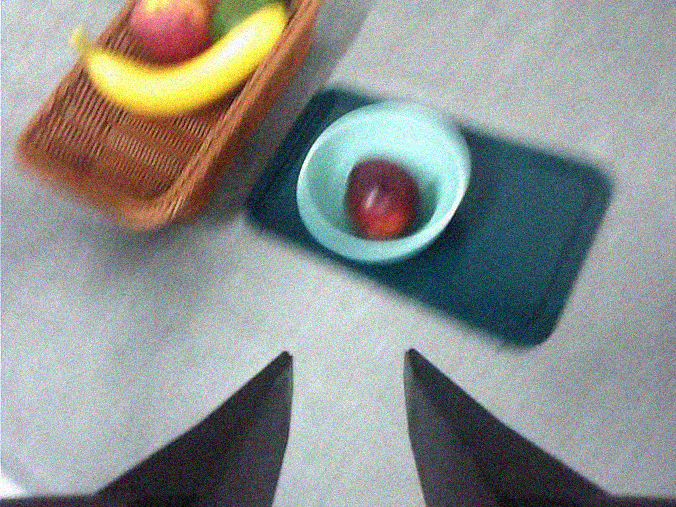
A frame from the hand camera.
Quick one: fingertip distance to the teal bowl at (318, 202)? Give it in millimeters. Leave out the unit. 243
